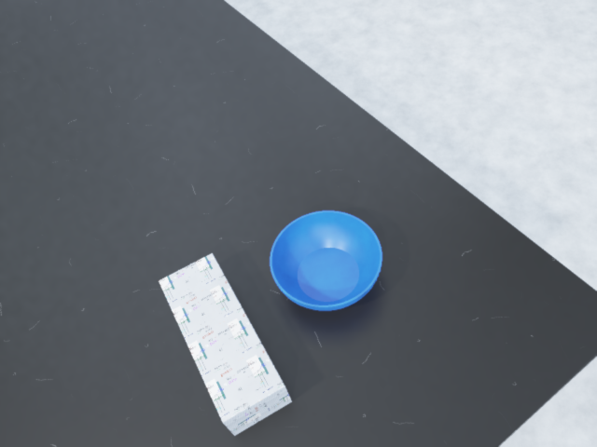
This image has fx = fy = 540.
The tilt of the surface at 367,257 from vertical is 41°.
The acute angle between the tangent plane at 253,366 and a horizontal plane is 0°.
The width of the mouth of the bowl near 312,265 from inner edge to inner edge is 14.8 cm.
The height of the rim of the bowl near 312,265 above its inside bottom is 4.9 cm.
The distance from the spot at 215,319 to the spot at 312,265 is 17.2 cm.
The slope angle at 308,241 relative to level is 47°.
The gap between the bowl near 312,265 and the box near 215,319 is 5.5 cm.
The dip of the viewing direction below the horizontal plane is 55°.
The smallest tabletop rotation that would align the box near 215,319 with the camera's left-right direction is 61°.
